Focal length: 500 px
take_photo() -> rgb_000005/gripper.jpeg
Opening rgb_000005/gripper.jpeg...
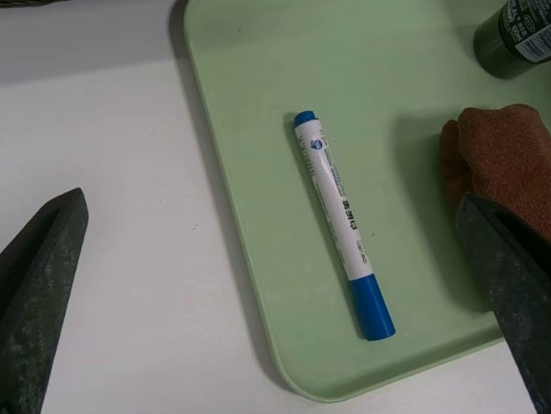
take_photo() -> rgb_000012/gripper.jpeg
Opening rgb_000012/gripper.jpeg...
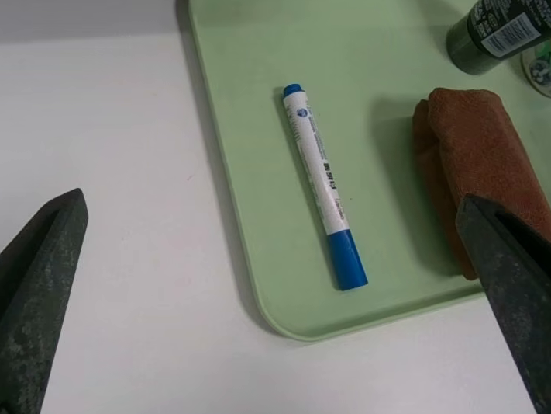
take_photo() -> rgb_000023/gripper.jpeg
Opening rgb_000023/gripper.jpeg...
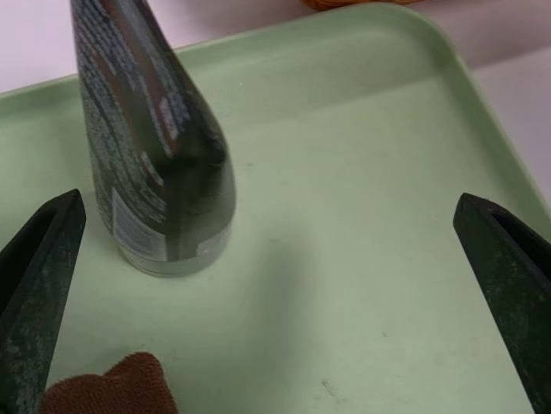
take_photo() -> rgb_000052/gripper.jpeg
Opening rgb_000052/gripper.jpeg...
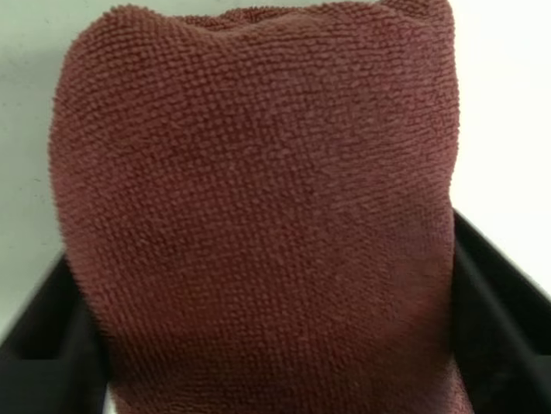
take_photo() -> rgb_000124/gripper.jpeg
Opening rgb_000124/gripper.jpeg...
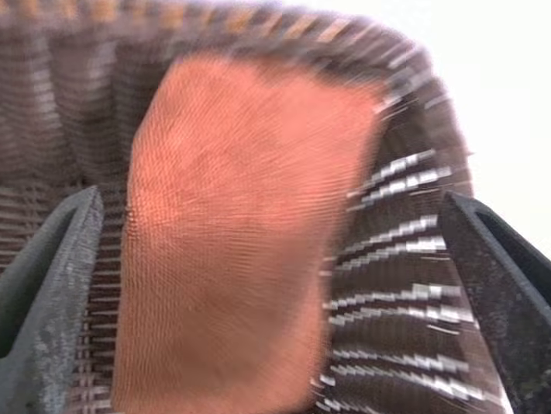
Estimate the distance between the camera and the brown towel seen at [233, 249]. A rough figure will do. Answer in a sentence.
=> The camera is 146 mm from the brown towel seen at [233, 249].
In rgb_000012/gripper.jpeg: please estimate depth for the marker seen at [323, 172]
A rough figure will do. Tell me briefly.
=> 336 mm or so.
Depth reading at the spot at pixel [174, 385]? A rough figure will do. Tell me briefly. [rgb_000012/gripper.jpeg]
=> It's about 284 mm away.
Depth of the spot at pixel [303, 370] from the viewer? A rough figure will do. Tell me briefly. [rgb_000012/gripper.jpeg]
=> Approximately 314 mm.
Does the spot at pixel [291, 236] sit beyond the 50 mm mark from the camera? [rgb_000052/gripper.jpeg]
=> yes
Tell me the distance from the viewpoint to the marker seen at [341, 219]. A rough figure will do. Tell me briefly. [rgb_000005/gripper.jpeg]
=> The camera is 303 mm from the marker seen at [341, 219].
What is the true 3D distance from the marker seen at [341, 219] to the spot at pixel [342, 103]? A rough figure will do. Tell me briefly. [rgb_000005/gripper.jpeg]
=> Best guess: 85 mm.
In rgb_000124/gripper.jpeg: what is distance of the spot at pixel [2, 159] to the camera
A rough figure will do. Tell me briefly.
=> About 213 mm.
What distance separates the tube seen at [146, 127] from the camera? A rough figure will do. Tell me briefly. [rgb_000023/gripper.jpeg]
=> About 100 mm from the camera.
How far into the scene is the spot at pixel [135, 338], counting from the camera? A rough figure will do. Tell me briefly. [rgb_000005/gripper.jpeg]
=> Estimated at 268 mm.
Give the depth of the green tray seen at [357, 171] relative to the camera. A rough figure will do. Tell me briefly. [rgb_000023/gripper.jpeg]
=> 221 mm.
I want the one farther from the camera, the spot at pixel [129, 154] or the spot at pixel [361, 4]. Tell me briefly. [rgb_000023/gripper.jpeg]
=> The spot at pixel [361, 4] is farther.
